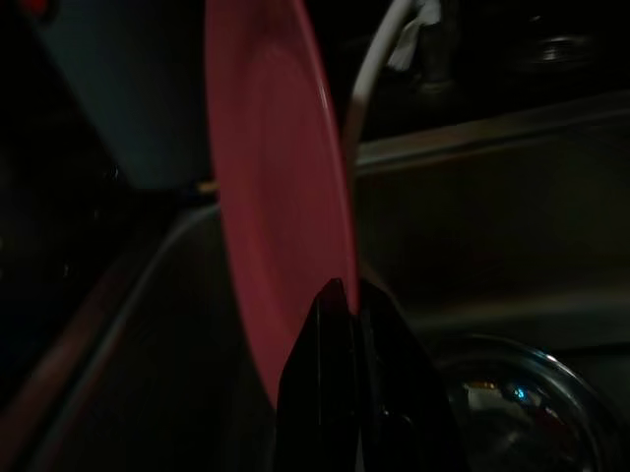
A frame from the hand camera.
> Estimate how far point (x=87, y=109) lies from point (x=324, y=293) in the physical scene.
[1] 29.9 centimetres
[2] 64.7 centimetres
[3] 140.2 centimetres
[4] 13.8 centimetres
[1]
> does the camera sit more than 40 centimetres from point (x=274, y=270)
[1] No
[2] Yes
[1]
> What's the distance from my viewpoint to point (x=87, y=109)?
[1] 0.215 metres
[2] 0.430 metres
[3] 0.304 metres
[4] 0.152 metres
[3]
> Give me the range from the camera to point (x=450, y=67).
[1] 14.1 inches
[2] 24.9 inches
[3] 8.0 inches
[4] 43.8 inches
[1]
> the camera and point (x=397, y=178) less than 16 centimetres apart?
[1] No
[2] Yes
[1]
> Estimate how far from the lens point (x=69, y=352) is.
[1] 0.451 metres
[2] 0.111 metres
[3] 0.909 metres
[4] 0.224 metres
[4]
